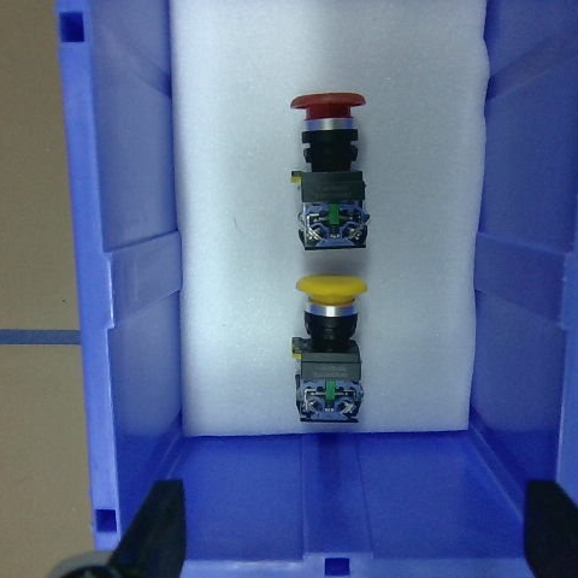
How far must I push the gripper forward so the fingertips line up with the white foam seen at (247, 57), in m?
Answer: 0.162 metres
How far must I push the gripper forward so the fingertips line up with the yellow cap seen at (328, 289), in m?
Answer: 0.138 metres
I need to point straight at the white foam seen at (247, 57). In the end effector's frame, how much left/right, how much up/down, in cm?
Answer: left 5.1 centimetres, up 16.7 centimetres
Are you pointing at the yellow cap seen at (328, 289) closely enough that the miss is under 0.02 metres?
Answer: nope
